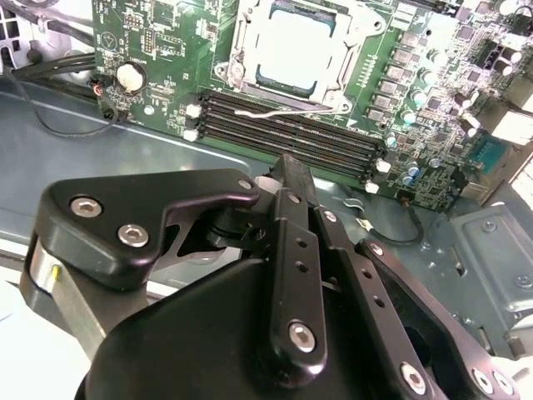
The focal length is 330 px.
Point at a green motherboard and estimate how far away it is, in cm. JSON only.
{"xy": [425, 72], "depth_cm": 21.9}
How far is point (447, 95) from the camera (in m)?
0.229
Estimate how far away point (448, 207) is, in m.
0.279
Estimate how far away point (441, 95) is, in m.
0.229
